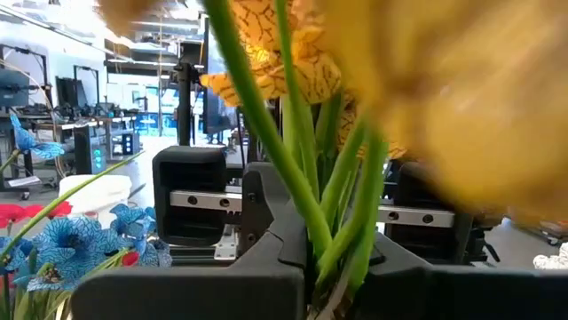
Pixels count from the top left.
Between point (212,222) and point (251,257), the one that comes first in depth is point (251,257).
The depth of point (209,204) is 180 millimeters.
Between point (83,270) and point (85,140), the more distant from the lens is point (85,140).
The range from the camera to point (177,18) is 3886 millimeters.
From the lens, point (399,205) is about 175 millimeters away.
